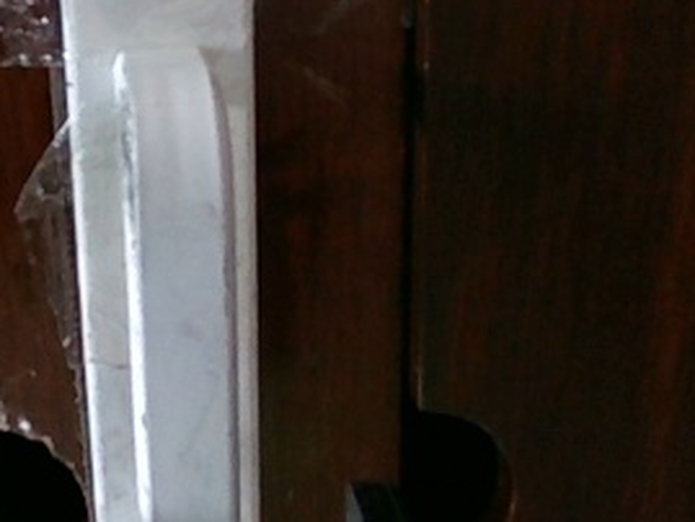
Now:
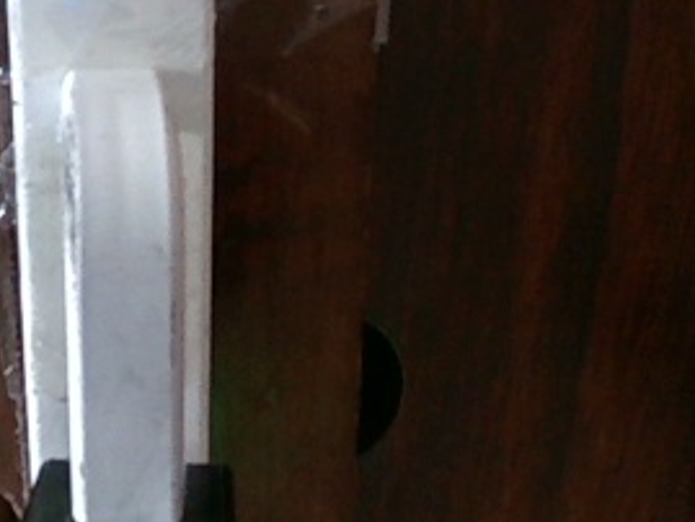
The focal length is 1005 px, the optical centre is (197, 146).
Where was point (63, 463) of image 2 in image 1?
moved
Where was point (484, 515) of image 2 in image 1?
out of view
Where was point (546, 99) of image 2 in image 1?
[682, 147]
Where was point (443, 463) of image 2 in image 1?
out of view
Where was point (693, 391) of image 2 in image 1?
out of view
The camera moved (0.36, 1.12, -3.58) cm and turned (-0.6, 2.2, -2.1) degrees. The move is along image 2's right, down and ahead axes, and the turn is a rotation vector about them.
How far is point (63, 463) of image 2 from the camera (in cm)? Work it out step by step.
Match in image 1: it moved, so can't triangulate
Estimated depth ≈ 15.6 cm
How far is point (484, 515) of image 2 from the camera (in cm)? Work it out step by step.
Match in image 1: out of view, so can't triangulate
Estimated depth ≈ 24.5 cm
